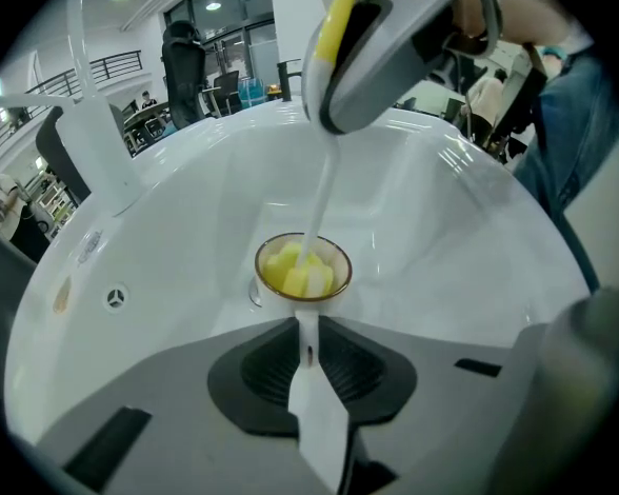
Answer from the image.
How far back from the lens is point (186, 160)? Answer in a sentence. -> The picture puts point (186, 160) at a depth of 153 millimeters.
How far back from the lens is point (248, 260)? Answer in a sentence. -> The picture puts point (248, 260) at a depth of 244 millimeters.
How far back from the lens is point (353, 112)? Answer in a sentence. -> The picture puts point (353, 112) at a depth of 62 millimeters.
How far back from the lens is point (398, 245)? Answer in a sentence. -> The picture puts point (398, 245) at a depth of 201 millimeters.
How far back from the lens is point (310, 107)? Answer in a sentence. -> The picture puts point (310, 107) at a depth of 65 millimeters.
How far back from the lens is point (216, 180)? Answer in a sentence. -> The picture puts point (216, 180) at a depth of 199 millimeters.
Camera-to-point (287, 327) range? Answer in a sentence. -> Point (287, 327) lies at roughly 98 millimeters from the camera.
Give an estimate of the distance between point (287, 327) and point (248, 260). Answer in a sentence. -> The straight-line distance between point (287, 327) and point (248, 260) is 171 millimeters.
